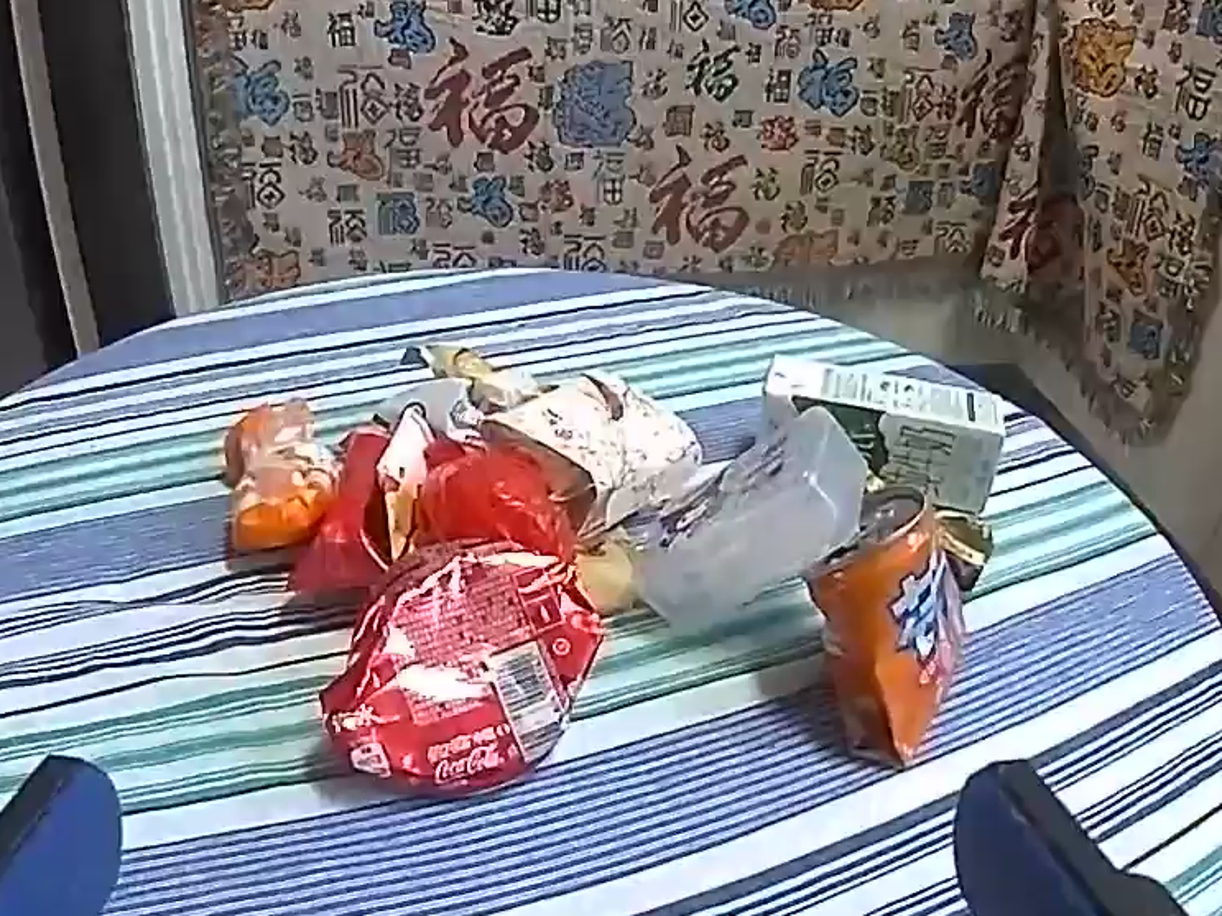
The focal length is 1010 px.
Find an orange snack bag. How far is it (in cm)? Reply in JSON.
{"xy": [884, 591], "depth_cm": 32.7}
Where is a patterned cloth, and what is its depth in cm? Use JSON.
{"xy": [775, 41], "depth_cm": 101.8}
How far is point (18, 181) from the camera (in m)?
0.977
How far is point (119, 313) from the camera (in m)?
1.058
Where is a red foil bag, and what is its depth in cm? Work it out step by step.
Pixel: (472, 650)
Edges: (410, 785), (513, 548)
Size in pixels = √((513 - 410)² + (785 - 548)²) = 258 px
Physical size ≈ 9.0 cm
Depth = focal length × physical size / size in pixels = 1010 × 9.0 / 258 = 35.2 cm
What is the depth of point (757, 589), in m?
0.370
